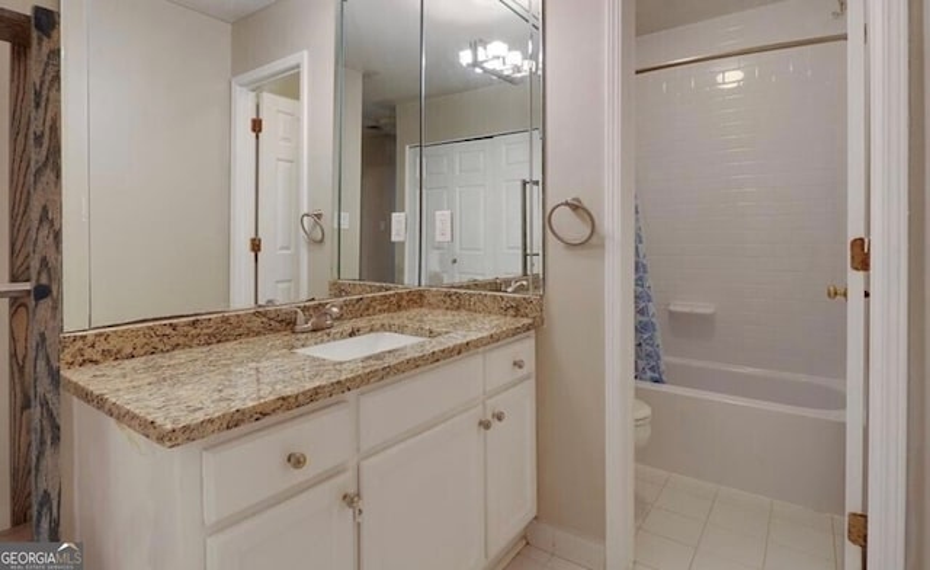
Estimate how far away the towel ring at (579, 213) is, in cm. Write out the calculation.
Edges: (545, 222), (595, 222)
Physical size: about 17.0 cm
Size in the image = 595 - 545 = 50 px
Focal length: about 490 px
Distance from the camera = focal length * physical size / size in the image = 490 * 17.0 / 50 = 166.6 cm
